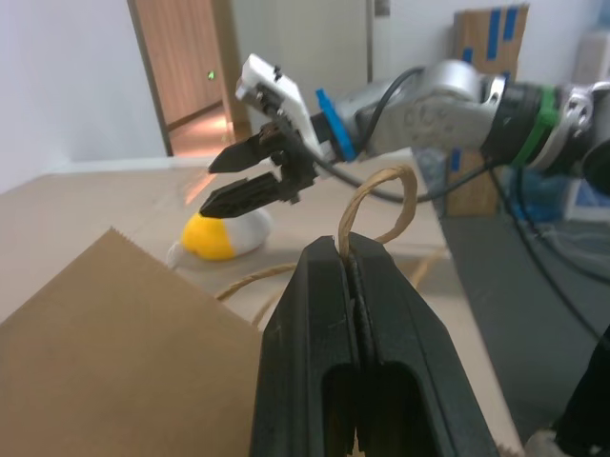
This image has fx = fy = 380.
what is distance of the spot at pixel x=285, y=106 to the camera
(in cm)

29.0cm

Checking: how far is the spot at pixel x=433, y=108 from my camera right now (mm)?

287mm

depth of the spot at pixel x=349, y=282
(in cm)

7.3cm

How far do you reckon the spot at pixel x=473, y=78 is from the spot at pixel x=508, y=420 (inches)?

9.4in

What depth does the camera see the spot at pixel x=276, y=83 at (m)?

0.283m

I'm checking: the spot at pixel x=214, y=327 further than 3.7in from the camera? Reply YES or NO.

YES

